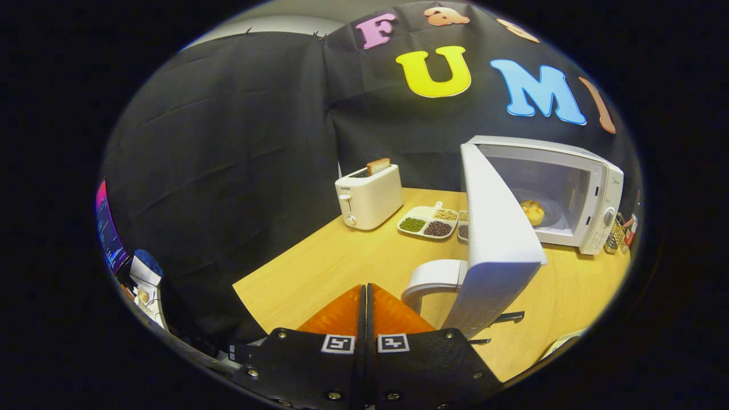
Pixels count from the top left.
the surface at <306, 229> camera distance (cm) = 90.9
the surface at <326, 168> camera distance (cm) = 92.5
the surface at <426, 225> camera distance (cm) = 49.8
